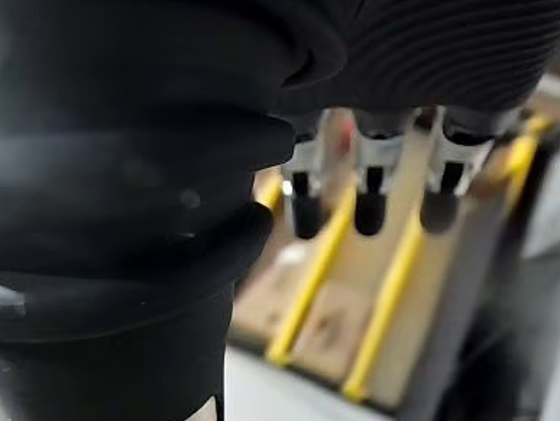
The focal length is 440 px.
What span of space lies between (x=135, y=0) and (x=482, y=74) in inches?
2.41

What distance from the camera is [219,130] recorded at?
0.056 meters

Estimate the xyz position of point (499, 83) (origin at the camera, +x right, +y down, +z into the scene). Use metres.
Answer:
(0.042, -0.024, 0.084)

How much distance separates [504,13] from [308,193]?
0.299 feet

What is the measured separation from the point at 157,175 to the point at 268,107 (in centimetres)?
1.9

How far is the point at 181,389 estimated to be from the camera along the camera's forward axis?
7.2 centimetres

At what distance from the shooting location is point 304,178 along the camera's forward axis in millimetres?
149

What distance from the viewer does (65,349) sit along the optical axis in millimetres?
63

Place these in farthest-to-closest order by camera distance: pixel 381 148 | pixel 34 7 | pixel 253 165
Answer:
pixel 381 148
pixel 253 165
pixel 34 7

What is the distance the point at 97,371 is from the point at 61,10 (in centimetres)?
4.8

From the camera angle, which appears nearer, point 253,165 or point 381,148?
point 253,165

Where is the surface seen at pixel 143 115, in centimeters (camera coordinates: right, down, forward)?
(-1.5, -1.0, 5.1)

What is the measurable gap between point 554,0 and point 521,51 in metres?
0.011

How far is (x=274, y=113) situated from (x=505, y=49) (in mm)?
43

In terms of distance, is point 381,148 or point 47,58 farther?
point 381,148

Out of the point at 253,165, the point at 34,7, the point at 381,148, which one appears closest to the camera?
the point at 34,7

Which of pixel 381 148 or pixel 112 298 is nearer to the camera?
pixel 112 298

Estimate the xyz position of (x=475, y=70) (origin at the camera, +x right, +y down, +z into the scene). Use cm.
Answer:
(3.5, -2.5, 7.9)

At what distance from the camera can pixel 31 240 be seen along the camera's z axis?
0.179 ft

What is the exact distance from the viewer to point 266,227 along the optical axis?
0.075 meters

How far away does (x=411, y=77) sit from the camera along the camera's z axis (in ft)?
0.264

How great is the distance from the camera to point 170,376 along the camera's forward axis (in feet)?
0.230

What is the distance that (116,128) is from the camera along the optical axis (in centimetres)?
5.1
